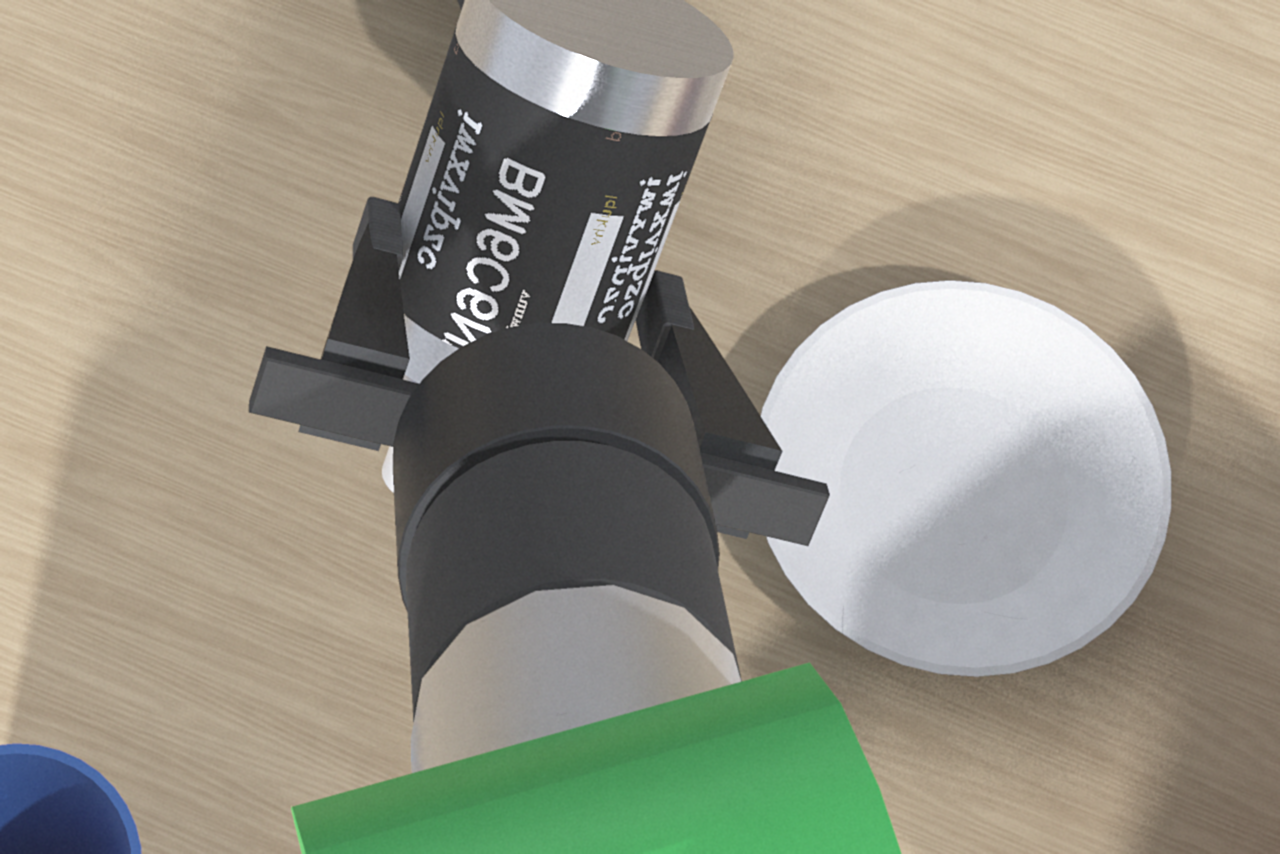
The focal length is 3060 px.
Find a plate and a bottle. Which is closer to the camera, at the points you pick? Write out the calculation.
Plate: at (969, 477), depth ≈ 104.2 cm
Bottle: at (551, 167), depth ≈ 69.9 cm
Comparison: 69.9 < 104.2
Closer to the camera: bottle
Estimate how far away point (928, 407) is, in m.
1.05
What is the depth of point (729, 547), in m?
1.03
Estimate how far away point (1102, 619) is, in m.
1.00
